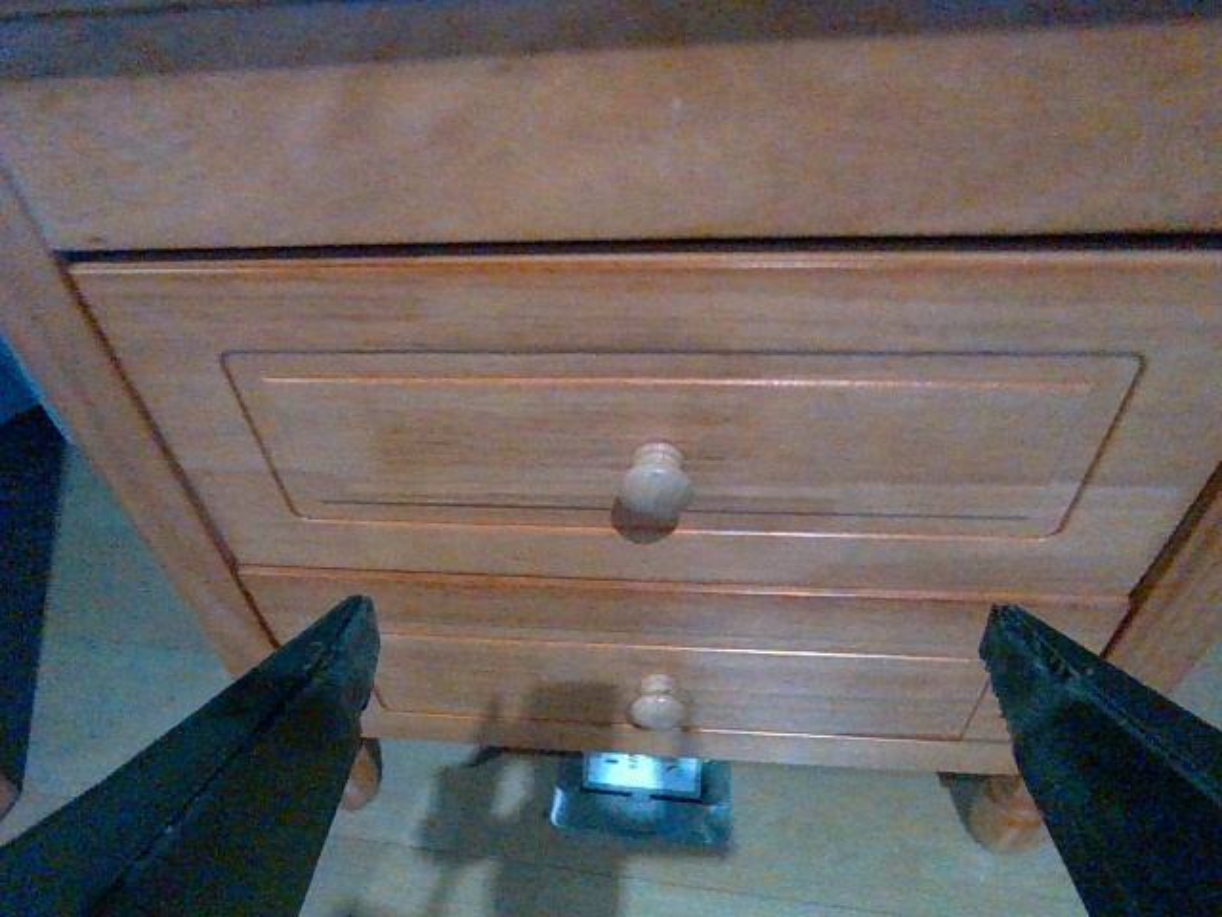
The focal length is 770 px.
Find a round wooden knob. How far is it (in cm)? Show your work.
Position in the image: (655, 711)
Edge pixels: (632, 703), (682, 703)
Span in pixels = 682 - 632 = 50 px
True span ≈ 2.4 cm
Distance = focal length × true span / span in pixels = 770 × 2.4 / 50 = 37.0 cm
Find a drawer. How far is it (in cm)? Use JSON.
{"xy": [995, 425], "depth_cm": 25.3}
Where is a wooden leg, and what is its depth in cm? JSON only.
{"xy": [1016, 835], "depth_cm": 46.4}
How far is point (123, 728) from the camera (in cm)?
56.5
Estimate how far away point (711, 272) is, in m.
0.226
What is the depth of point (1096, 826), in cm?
8.1
